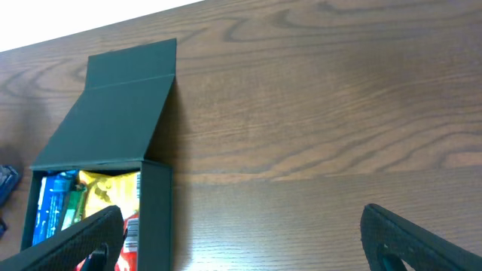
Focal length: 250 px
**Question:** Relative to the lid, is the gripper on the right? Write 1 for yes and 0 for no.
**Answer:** 1

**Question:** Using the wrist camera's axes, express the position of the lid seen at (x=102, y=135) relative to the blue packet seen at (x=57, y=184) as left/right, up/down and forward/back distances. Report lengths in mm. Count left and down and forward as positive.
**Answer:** (-62, -74, 12)

